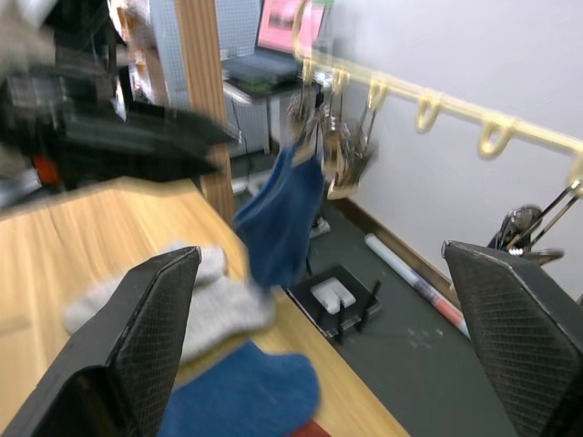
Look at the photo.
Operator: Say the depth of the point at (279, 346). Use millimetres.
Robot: 360 millimetres
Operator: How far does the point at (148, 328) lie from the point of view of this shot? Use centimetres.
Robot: 7.1 centimetres
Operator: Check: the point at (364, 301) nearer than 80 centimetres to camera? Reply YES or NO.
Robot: NO
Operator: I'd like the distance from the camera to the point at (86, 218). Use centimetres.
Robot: 53.0 centimetres
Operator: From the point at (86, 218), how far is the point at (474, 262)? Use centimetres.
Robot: 56.3 centimetres
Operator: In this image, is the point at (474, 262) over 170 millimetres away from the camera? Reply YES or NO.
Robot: NO
